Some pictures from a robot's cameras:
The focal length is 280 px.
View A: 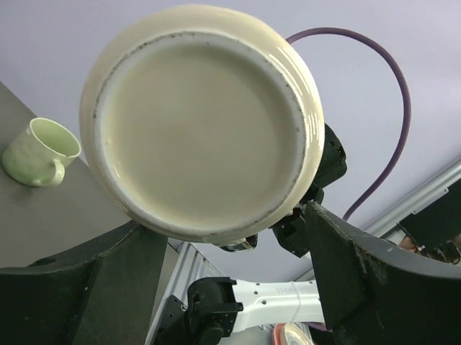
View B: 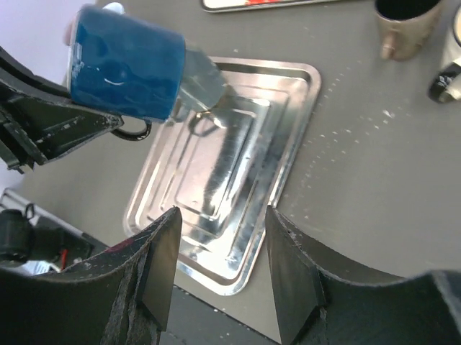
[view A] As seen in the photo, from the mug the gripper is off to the right.
